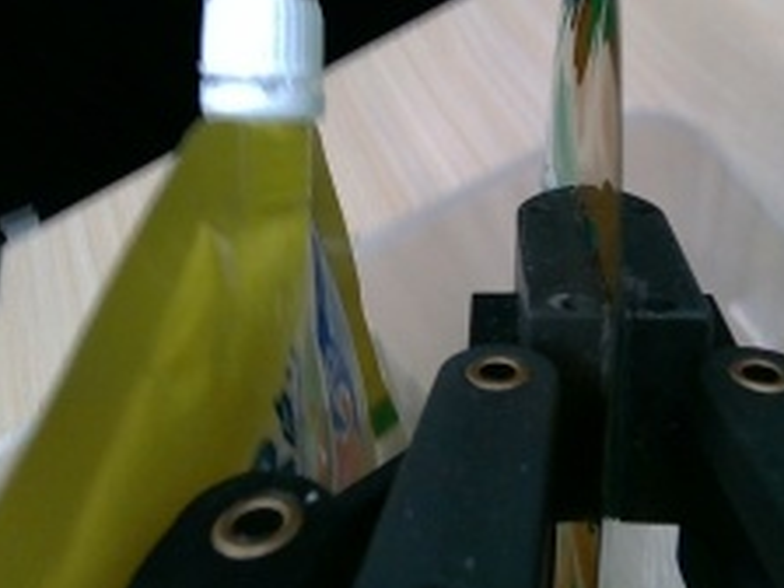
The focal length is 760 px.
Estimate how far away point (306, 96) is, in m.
0.129
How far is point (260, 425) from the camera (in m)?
0.113
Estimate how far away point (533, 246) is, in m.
0.092
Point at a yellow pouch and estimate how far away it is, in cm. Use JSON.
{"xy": [225, 299], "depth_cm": 10.6}
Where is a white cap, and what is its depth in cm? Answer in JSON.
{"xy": [260, 47], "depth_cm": 12.4}
